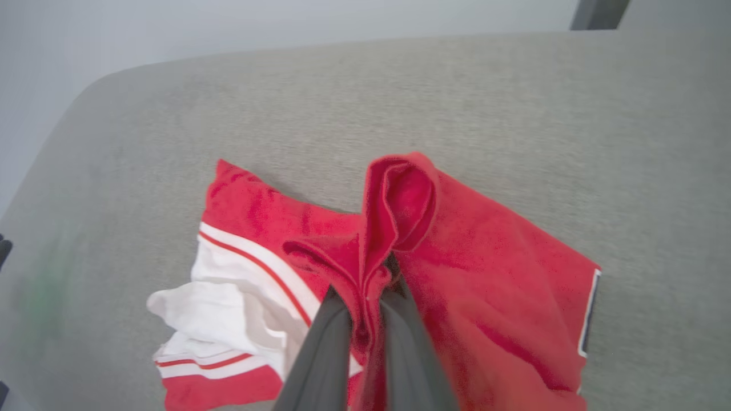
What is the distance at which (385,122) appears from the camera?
0.254 m

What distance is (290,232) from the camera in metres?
0.194

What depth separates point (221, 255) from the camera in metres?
0.201

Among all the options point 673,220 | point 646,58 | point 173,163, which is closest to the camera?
point 673,220

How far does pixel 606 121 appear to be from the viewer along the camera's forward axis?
0.674 ft

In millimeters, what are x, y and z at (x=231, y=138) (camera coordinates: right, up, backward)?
(-143, 71, -299)

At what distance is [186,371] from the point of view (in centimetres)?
19.8

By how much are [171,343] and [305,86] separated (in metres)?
0.265

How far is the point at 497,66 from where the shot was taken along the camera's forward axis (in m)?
0.253

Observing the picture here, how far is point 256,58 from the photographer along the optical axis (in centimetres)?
36.2

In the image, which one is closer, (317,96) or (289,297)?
(289,297)

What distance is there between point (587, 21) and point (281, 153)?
0.503 meters

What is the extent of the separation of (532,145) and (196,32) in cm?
66.6

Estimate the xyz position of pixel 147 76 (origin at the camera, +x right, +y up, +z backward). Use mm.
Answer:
(-348, 207, -438)

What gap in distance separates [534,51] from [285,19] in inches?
16.96

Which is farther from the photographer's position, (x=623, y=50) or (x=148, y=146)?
(x=148, y=146)

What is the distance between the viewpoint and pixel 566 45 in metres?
0.241
